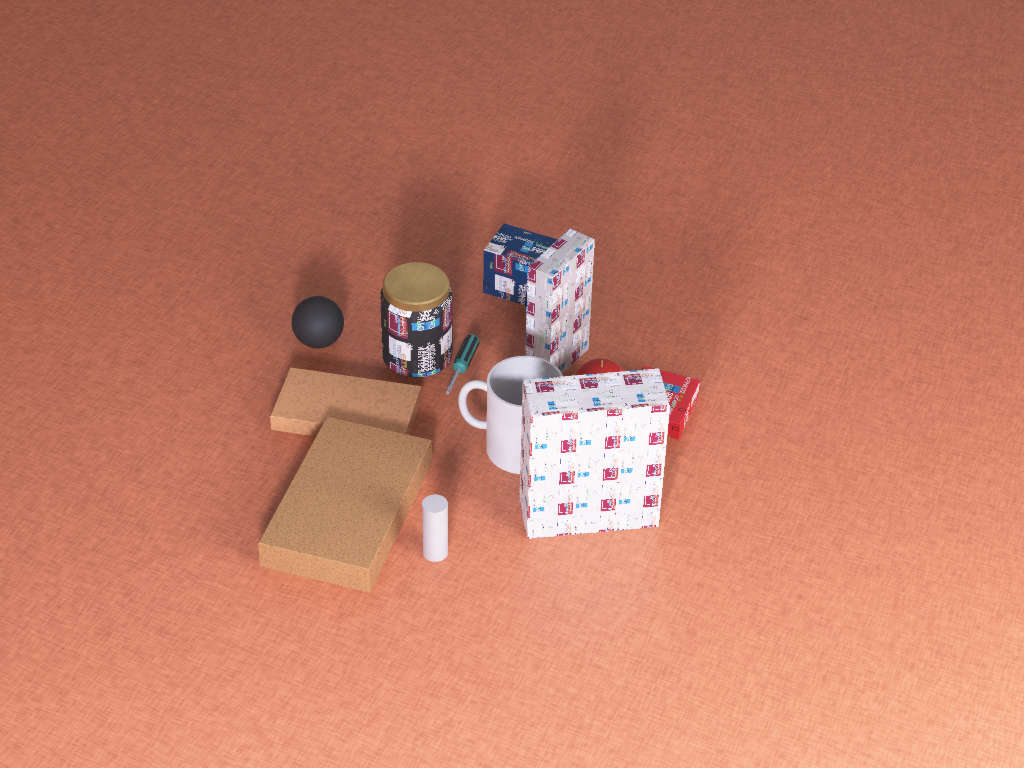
Operator: Give the depth of the jar at (416,319) relative to the camera. Round it.
Robot: 2.6 metres
Operator: depth from camera for the surface at (869,132)
Round it.
Robot: 3.0 metres
Operator: How much distance separates the camera from the box at (560,301)? Round it.
Robot: 2.5 metres
Operator: Quick one: depth of the cylinder at (435,527)? Round it.
Robot: 2.4 metres
